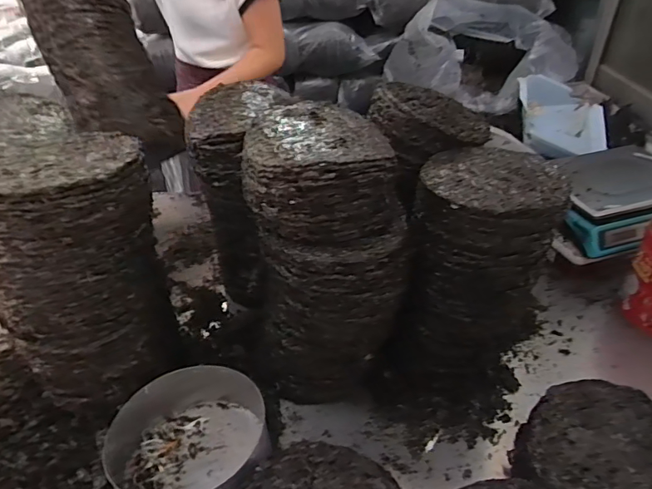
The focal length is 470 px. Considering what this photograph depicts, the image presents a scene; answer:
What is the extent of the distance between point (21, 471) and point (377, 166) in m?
0.622

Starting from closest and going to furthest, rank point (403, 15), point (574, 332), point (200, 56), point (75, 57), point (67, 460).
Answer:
point (67, 460) → point (574, 332) → point (75, 57) → point (200, 56) → point (403, 15)

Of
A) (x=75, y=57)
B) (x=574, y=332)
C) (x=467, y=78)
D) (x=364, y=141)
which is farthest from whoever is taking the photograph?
(x=467, y=78)

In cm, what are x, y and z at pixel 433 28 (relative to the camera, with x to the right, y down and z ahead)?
(37.1, -74.1, 158.4)

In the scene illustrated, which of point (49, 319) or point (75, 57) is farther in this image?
point (75, 57)

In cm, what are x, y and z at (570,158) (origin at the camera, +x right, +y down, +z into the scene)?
(66.8, -23.6, 123.3)

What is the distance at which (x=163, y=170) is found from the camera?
5.053 feet

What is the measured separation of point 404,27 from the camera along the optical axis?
1.653 m

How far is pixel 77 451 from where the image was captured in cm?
68.9

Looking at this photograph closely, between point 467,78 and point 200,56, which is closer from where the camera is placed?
point 200,56

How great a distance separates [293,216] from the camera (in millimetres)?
566

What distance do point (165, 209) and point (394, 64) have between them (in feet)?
2.999

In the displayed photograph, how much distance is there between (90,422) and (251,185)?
17.58 inches

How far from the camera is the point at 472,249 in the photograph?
0.592 meters

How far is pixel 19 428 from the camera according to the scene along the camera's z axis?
717 millimetres

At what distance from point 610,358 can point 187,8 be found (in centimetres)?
121.3

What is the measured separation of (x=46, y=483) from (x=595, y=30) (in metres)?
2.128

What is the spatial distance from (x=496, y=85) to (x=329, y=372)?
4.259ft

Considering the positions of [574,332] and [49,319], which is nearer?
[49,319]

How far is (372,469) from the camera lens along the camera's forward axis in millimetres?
562

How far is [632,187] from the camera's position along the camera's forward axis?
1108mm

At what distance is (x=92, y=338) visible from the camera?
25.19 inches

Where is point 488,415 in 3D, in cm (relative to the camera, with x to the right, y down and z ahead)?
(25.8, 27.1, 72.4)
